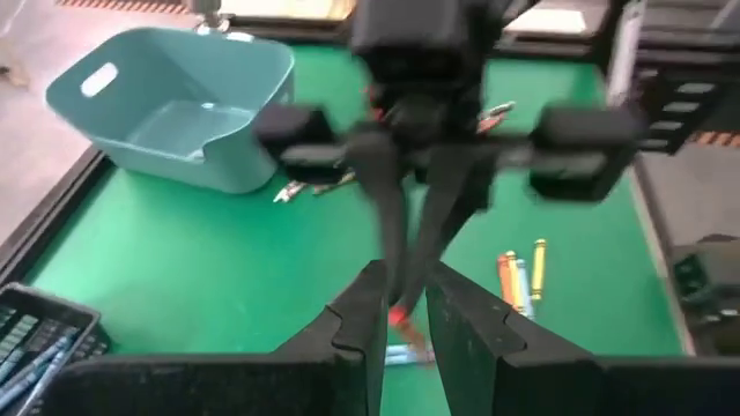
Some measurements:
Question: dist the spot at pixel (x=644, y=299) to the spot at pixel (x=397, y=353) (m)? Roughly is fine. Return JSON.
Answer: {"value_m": 0.27}

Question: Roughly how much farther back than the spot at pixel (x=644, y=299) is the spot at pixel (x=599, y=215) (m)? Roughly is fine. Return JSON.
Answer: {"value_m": 0.06}

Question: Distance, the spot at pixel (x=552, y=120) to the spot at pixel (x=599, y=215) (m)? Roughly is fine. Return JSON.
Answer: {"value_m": 0.36}

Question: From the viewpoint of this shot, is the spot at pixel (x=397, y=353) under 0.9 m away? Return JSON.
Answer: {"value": true}

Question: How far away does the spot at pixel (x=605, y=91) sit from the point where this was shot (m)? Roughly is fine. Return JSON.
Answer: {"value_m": 0.59}

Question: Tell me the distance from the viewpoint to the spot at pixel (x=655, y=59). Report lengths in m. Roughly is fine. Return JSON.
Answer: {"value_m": 0.61}

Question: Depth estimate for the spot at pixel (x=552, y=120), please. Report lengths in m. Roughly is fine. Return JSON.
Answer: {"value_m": 0.16}

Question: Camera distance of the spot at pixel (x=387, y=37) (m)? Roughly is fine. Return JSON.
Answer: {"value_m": 0.15}

